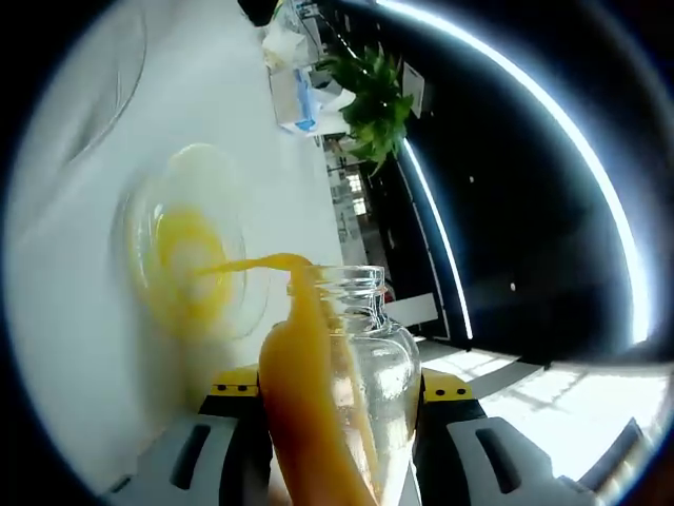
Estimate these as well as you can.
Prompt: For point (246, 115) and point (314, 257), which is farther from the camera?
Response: Point (314, 257).

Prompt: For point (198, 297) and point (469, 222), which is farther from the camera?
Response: Point (469, 222).

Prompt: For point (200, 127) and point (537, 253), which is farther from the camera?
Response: Point (537, 253).

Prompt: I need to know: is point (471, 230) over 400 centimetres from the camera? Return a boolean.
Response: False

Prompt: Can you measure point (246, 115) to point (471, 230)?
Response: 370.7 centimetres.

